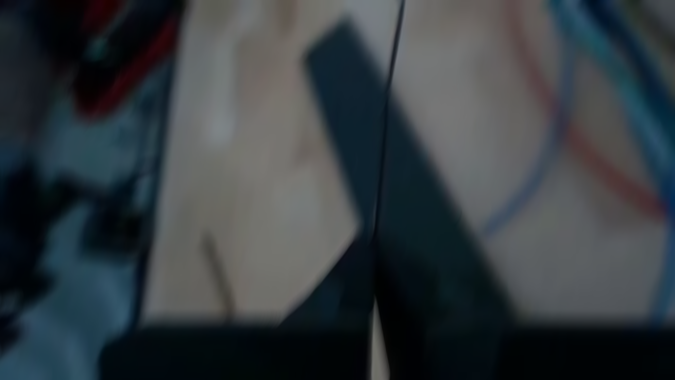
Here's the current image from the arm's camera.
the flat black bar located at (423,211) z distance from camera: 18.2 cm
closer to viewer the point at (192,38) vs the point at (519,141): the point at (519,141)
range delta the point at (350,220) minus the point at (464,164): 3.1 cm
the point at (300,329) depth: 3.6 cm
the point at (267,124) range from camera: 29.8 cm
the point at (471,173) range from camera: 17.6 cm
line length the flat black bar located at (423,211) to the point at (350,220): 4.8 cm
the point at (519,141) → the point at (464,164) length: 2.8 cm
